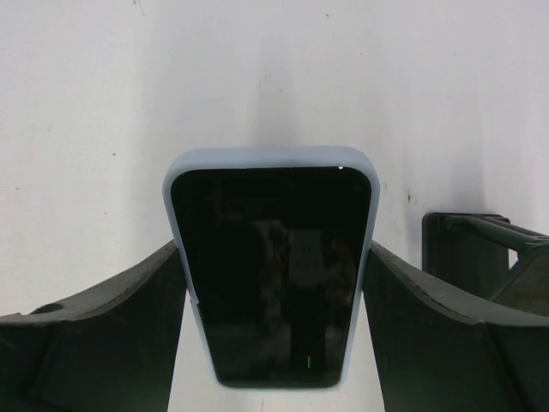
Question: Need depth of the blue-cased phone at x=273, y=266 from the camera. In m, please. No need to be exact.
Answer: 0.14

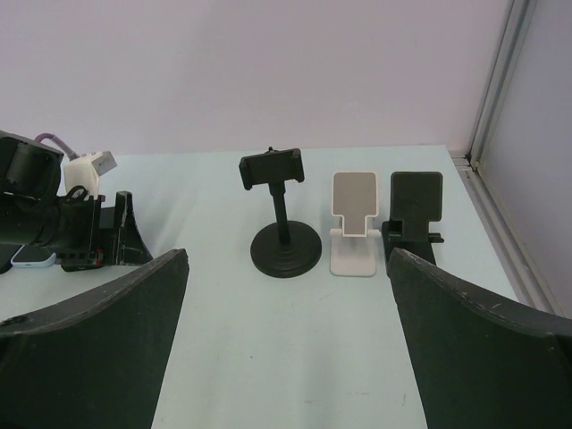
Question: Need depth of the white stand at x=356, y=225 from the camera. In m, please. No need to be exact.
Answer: 0.48

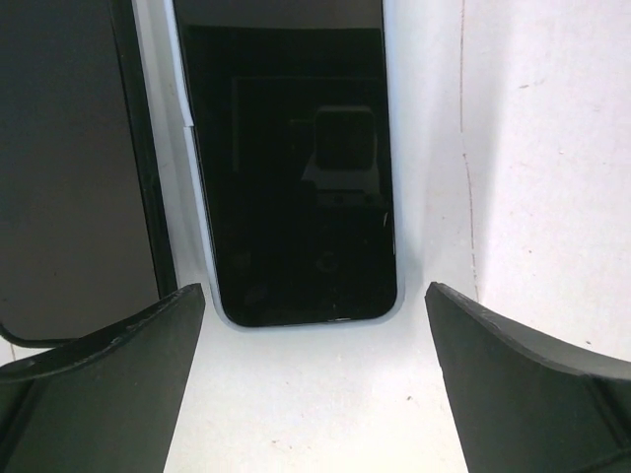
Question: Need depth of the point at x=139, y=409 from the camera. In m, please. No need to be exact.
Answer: 0.10

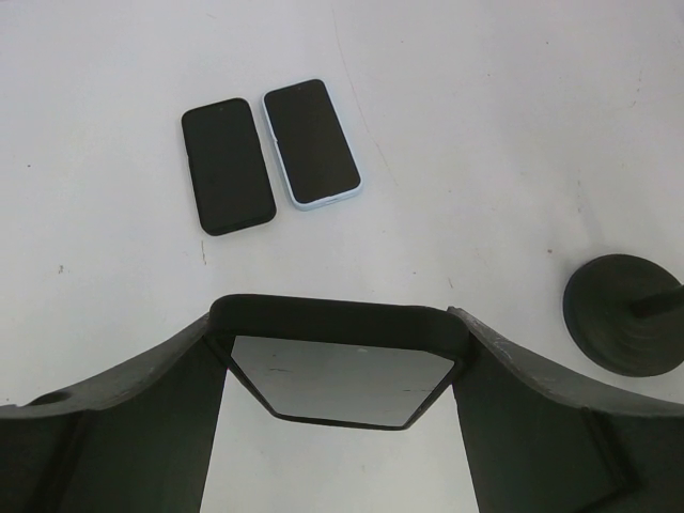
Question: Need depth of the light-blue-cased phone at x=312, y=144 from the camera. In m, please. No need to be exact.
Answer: 0.43

